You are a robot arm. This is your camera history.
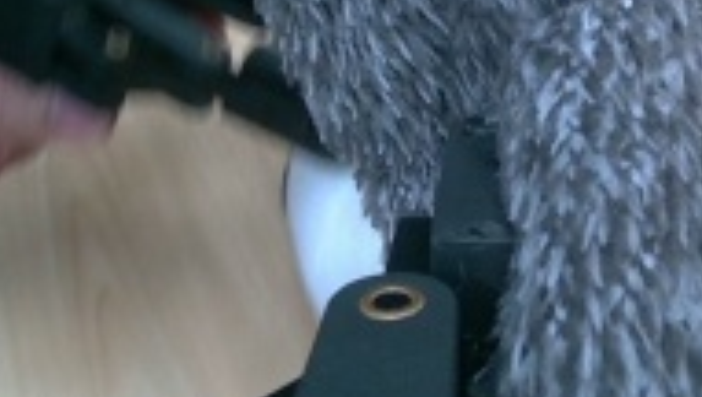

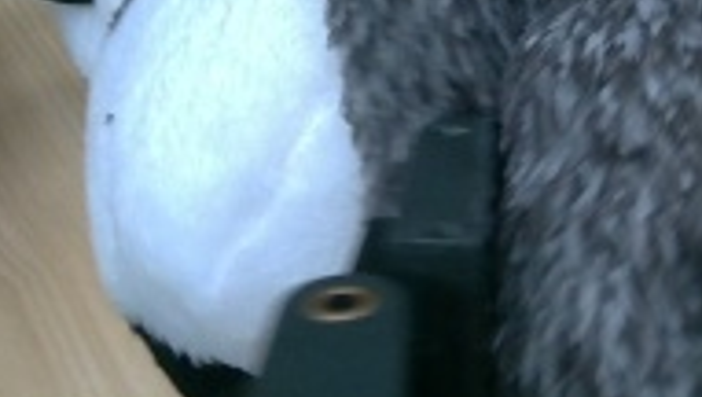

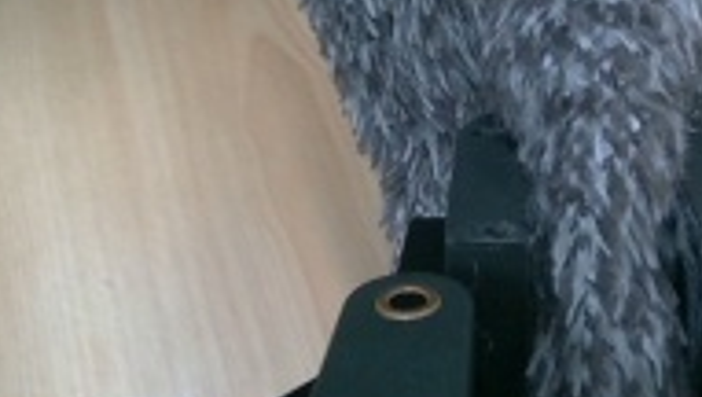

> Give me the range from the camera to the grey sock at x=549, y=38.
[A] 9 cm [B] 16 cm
[A] 9 cm
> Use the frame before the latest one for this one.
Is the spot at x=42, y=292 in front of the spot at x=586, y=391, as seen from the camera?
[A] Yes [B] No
[B] No
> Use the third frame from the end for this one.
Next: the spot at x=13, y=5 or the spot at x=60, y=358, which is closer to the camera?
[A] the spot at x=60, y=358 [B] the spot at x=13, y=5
[B] the spot at x=13, y=5
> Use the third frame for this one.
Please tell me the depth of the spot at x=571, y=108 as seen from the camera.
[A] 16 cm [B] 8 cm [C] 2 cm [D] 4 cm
[B] 8 cm
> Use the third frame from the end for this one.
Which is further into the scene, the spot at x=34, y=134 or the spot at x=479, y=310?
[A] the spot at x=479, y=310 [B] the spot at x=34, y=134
[B] the spot at x=34, y=134
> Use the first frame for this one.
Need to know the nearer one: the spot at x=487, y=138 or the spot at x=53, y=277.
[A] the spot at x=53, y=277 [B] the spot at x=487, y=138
[B] the spot at x=487, y=138
